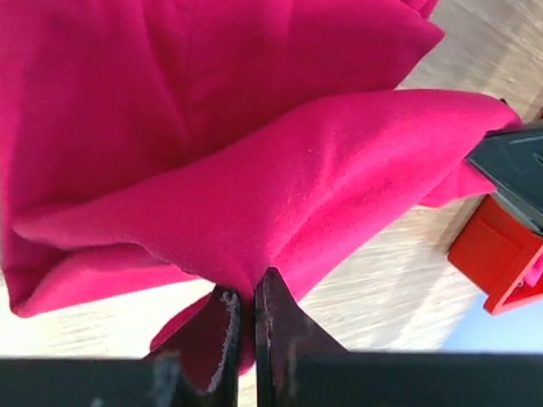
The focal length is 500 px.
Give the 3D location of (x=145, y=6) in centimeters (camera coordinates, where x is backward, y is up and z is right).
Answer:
(-17.2, 6.8, -4.4)

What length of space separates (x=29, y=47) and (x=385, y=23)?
0.175 m

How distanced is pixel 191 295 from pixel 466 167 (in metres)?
0.173

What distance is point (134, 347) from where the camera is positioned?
300 millimetres

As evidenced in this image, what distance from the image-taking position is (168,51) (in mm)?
189

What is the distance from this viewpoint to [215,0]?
0.188m

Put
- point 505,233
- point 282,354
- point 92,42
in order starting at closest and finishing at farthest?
point 282,354 → point 92,42 → point 505,233

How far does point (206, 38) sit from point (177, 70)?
0.056ft

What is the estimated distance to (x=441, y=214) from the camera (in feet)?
1.575

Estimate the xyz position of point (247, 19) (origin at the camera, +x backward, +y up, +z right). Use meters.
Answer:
(-0.203, 0.075, -0.010)

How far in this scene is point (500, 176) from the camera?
0.250 metres

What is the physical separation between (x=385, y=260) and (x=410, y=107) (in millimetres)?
267

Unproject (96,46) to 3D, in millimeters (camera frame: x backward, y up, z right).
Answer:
(-173, 55, -61)

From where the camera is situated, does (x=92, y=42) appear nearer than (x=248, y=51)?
Yes

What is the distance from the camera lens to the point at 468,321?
83.3cm

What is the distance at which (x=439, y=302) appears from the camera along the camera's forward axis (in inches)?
25.49

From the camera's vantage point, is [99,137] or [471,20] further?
[471,20]

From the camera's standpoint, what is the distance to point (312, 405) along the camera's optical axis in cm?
3.3

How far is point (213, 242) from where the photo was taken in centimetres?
13.8

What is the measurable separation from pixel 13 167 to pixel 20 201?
14mm

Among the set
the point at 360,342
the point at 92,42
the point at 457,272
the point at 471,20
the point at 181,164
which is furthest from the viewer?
the point at 457,272

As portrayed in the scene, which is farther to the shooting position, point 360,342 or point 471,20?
point 360,342

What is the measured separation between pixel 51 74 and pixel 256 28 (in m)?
0.084
